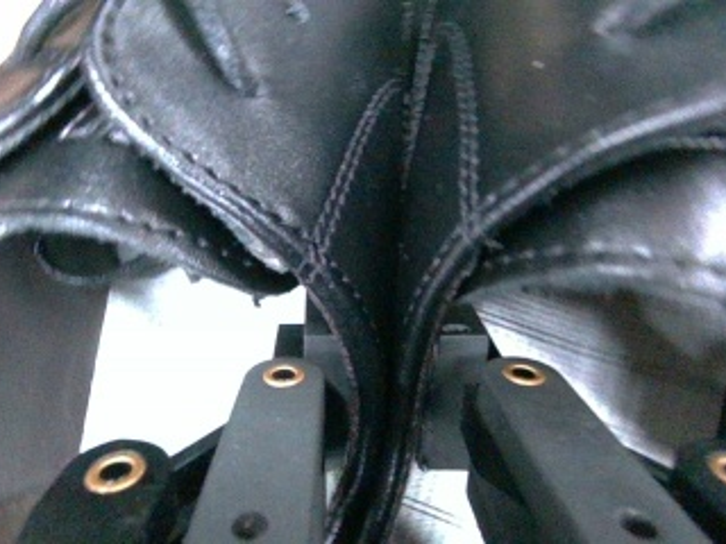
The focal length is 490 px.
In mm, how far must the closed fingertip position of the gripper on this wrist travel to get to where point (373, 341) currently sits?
37

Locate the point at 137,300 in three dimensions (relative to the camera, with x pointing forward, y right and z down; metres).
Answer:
(0.171, -0.080, 0.010)

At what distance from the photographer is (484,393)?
71 millimetres

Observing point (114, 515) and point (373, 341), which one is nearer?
point (114, 515)

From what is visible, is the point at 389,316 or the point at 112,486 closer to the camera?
the point at 112,486

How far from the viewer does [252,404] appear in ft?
0.214

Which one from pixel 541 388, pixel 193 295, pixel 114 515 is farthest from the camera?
pixel 193 295

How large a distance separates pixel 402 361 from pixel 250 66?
0.053 m

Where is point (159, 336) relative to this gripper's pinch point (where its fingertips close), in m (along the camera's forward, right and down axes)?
(0.056, -0.073, 0.016)

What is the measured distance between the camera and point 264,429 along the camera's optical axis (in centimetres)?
6.0

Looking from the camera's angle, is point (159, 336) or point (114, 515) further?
point (159, 336)

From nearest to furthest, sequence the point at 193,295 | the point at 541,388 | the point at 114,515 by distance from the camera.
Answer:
the point at 114,515 < the point at 541,388 < the point at 193,295

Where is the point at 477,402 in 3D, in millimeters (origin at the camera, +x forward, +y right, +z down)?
(72, 16, 19)

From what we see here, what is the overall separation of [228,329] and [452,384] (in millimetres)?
102

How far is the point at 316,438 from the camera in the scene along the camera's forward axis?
5.9 centimetres

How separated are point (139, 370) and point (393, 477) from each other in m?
0.120

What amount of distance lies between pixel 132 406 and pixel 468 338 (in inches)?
5.30

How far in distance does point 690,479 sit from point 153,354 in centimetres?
15.7

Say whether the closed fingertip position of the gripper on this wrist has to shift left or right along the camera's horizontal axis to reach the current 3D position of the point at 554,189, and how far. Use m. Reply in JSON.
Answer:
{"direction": "right", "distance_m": 0.021}

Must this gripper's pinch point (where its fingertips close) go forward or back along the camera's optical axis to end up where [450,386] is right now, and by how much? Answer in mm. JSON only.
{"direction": "back", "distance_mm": 32}

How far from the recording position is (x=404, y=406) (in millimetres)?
79

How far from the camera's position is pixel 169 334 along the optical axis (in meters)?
0.168

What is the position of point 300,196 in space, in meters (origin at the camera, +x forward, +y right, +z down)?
(0.073, -0.009, -0.011)

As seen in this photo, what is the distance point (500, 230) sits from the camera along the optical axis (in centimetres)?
6.6

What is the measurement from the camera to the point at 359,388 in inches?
3.02

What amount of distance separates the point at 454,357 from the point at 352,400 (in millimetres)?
18

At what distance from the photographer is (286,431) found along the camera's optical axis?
6.0cm
